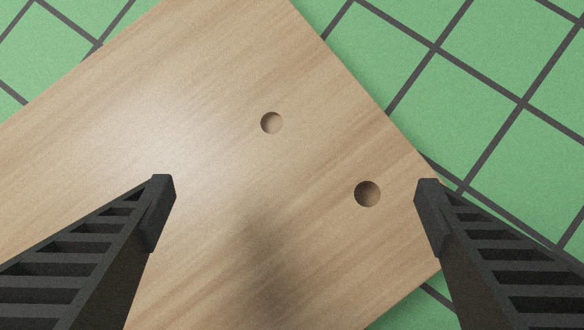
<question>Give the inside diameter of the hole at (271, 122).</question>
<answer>10 mm</answer>
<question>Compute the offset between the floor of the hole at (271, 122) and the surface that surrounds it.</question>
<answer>5 mm</answer>
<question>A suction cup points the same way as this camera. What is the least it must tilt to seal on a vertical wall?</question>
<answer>82 degrees</answer>
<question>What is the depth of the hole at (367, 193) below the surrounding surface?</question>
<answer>15 mm</answer>
